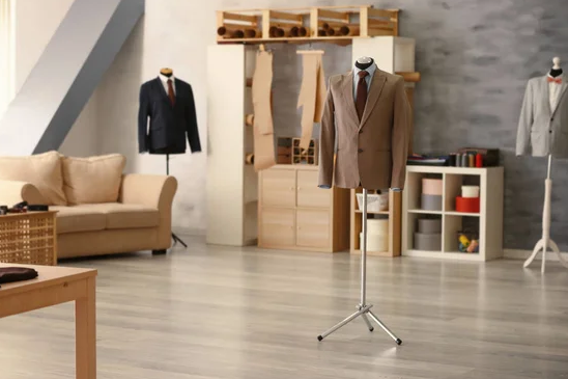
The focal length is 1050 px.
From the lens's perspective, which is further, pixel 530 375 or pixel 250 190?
pixel 250 190

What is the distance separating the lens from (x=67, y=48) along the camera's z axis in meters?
10.4

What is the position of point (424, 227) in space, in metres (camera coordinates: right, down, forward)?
(1.23, 0.34, 9.21)

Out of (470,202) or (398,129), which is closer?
(398,129)

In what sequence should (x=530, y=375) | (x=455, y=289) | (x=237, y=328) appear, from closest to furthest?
(x=530, y=375), (x=237, y=328), (x=455, y=289)

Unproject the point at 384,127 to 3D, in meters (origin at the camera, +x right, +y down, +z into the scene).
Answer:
(0.54, -0.34, 5.67)

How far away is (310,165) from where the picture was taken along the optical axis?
31.5 ft

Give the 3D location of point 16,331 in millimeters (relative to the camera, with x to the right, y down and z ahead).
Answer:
(-1515, 803, 5918)

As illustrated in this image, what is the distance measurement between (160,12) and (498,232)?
4.23m

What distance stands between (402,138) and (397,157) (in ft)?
0.34

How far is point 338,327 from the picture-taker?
5.75m

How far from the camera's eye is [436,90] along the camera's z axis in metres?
9.51

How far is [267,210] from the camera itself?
32.2 ft

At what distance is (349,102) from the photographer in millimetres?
5685

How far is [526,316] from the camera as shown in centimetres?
645

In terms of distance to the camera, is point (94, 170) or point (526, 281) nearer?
point (526, 281)

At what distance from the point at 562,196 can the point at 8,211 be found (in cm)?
460

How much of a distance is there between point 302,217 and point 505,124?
201 cm

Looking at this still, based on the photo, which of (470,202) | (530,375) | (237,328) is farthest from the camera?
(470,202)

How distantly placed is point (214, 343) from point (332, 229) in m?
4.00

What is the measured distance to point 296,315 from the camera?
646 centimetres

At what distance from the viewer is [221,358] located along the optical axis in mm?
5259

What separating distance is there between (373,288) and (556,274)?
1.66 metres
